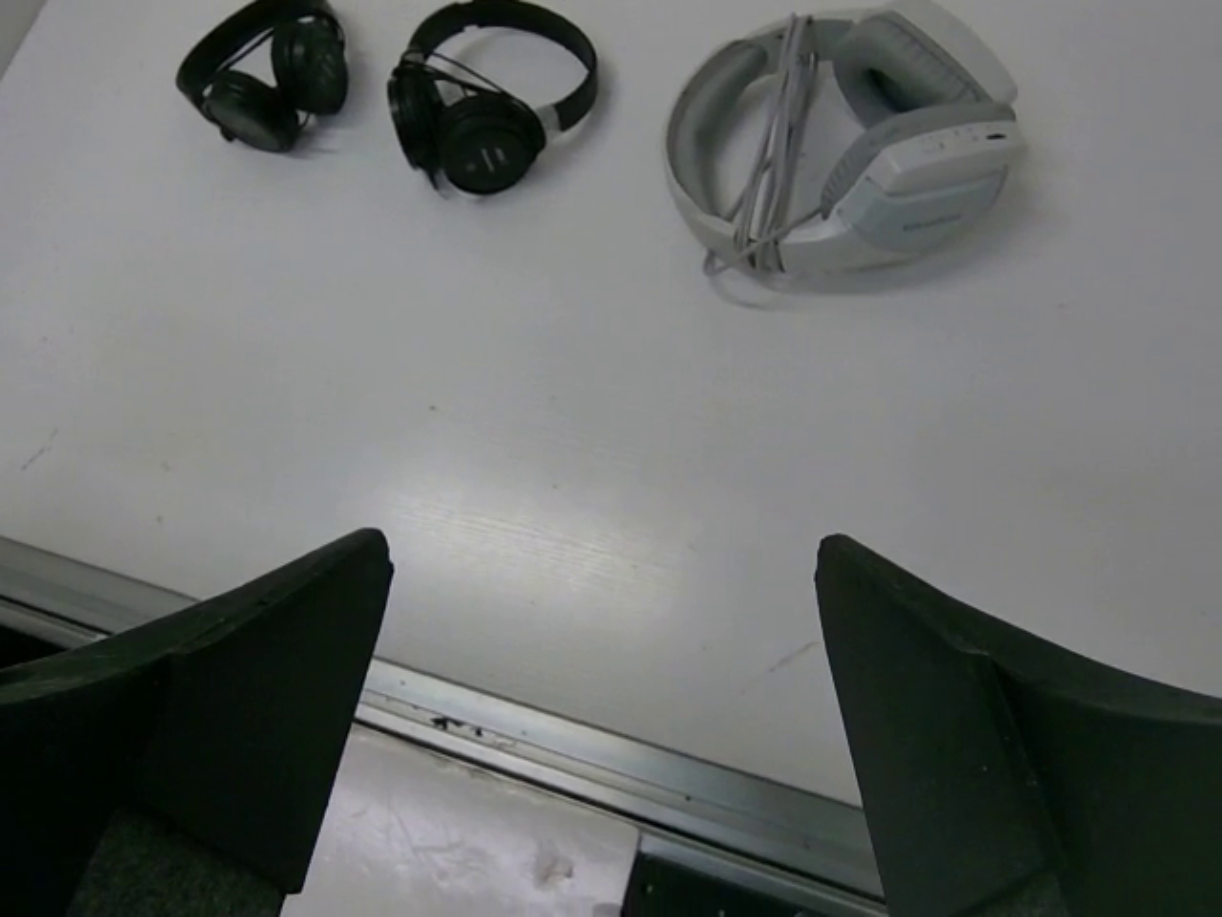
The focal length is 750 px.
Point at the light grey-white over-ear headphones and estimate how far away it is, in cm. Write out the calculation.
Pixel: (930, 94)
Opposite edges: (666, 168), (1013, 112)
Size in pixels = sqrt((1013 - 666)**2 + (168 - 112)**2) = 351 px
Real size ~ 21.3 cm
Distance = focal length * real size / size in pixels = 750 * 21.3 / 351 = 45.5 cm
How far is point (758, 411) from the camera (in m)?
0.485
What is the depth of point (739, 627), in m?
0.448
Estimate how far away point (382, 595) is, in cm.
14.9
